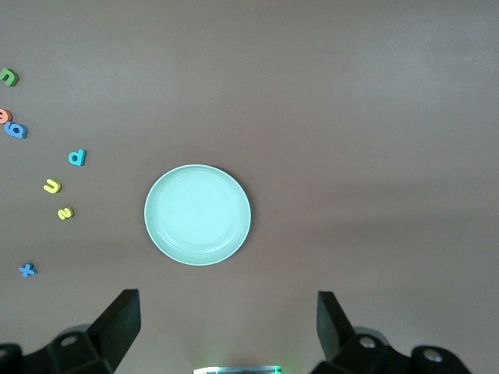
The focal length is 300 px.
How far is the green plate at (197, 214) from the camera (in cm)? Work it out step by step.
Real size ≈ 20.0 cm
Opposite edges: (144, 215), (251, 215)
Size in the image = 251 − 144 = 107 px
Distance from the camera = focal length × real size ÷ size in the image = 300 × 20.0 ÷ 107 = 56.1 cm
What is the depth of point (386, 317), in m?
0.639
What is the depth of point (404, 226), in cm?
59.4
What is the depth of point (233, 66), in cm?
53.1
